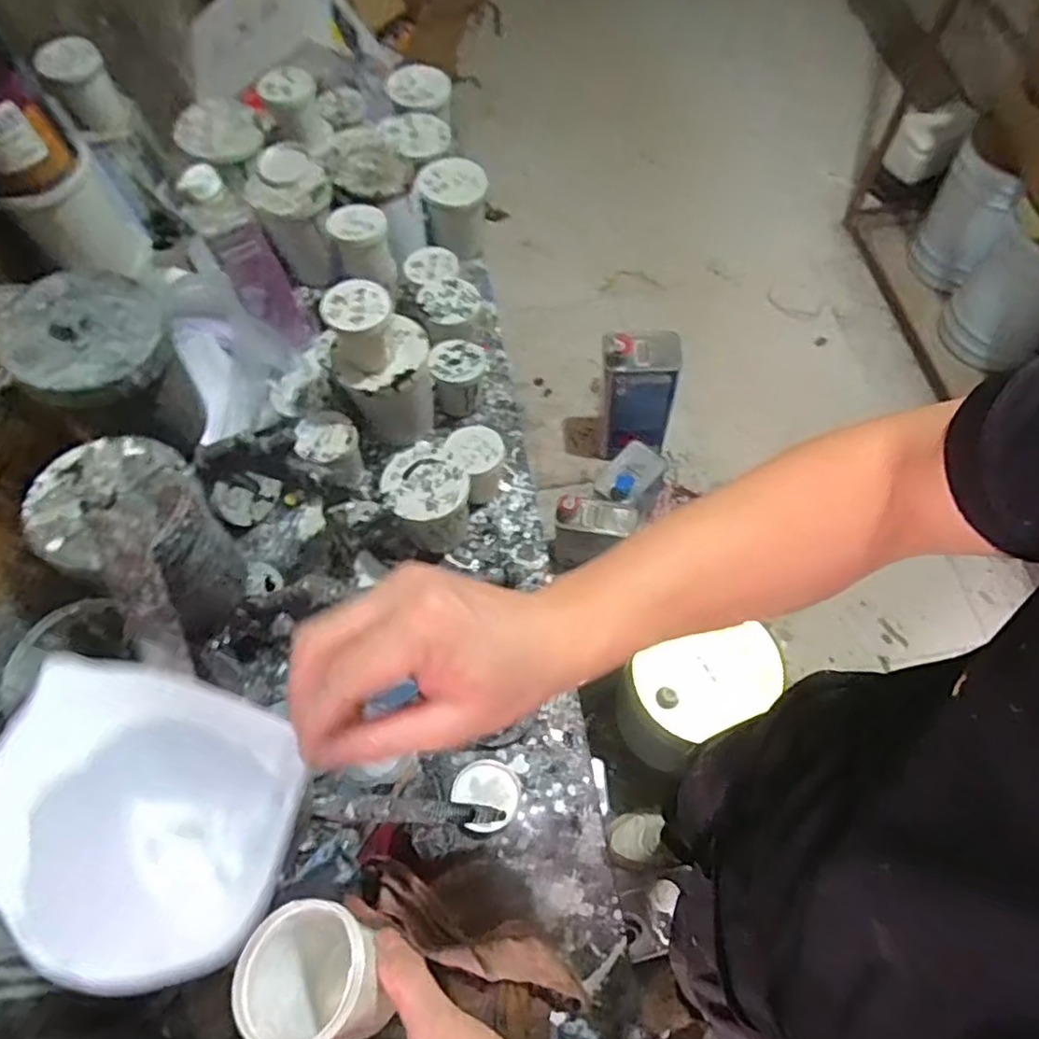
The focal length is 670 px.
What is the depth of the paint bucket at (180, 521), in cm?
44.6
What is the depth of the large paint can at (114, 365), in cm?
51.0
